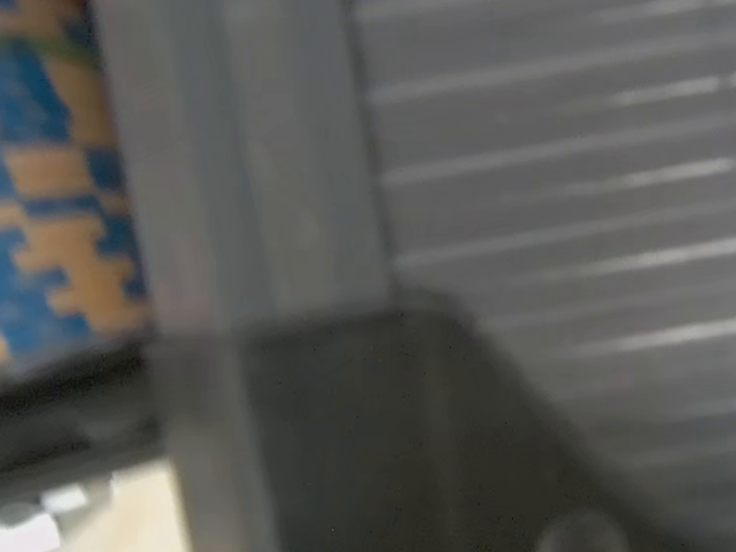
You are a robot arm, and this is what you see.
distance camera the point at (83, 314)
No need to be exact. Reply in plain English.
0.12 m.
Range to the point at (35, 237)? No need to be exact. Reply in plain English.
About 0.11 m from the camera.
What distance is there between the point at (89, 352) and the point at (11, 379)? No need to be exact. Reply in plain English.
About 0.01 m, straight-line.
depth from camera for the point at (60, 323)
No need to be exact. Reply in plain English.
Close to 0.12 m.
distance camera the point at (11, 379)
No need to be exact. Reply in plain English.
0.12 m.
